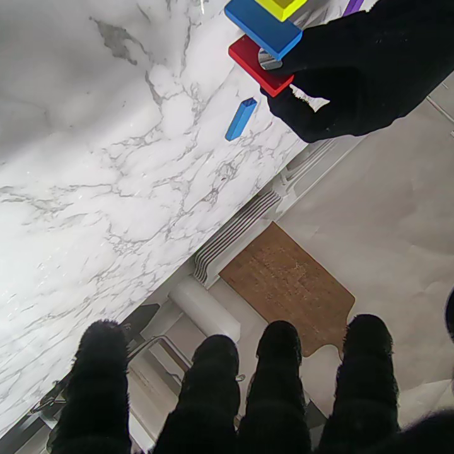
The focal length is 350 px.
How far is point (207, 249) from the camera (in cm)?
72.3
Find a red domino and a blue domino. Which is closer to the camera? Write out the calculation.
Red domino: pixel (242, 51), depth ≈ 22.5 cm
Blue domino: pixel (248, 104), depth ≈ 31.8 cm
Comparison: 22.5 < 31.8
Closer to the camera: red domino
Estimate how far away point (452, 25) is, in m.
0.189
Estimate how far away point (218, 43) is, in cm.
21.9
